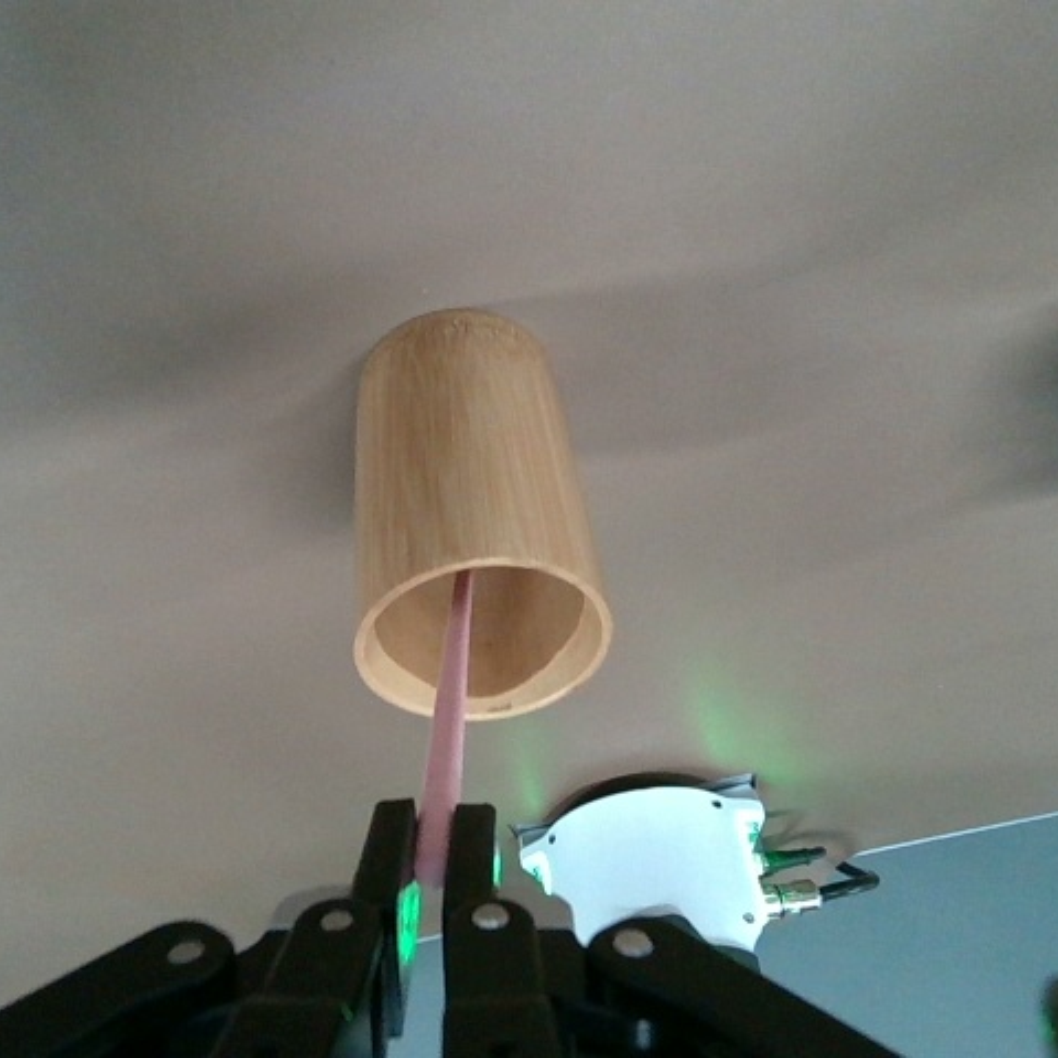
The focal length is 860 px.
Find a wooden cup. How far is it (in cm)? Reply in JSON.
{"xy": [466, 463], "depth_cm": 26.0}
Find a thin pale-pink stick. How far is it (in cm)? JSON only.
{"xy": [439, 799], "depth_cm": 16.3}
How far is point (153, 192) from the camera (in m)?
0.28
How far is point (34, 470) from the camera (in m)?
0.35
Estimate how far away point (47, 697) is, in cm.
47.0
